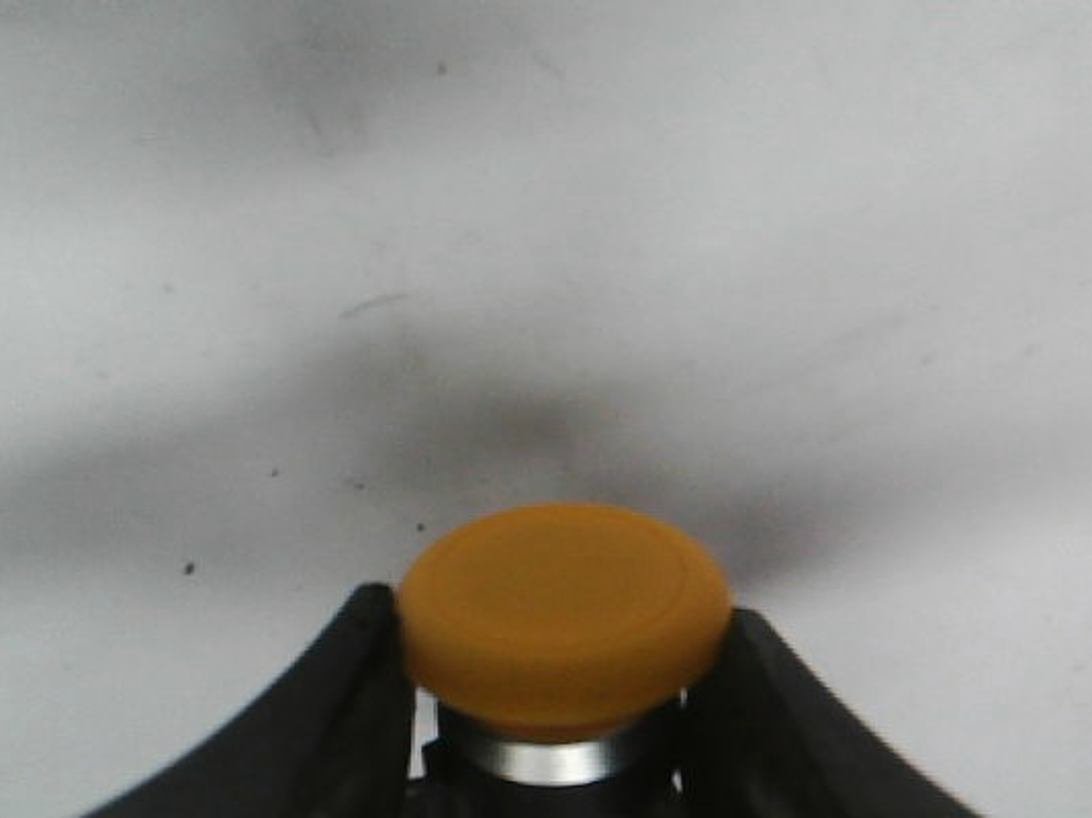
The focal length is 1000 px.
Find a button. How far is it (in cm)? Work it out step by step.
Position in the image: (555, 618)
Edge pixels: (401, 622), (726, 622)
Apparent size = 726 - 401 = 325 px
Physical size ≈ 3.6 cm
Distance from the camera = focal length · physical size / apparent size = 1000 · 3.6 / 325 = 11.1 cm
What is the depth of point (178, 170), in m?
0.129
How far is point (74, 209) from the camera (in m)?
0.128
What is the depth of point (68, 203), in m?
0.128
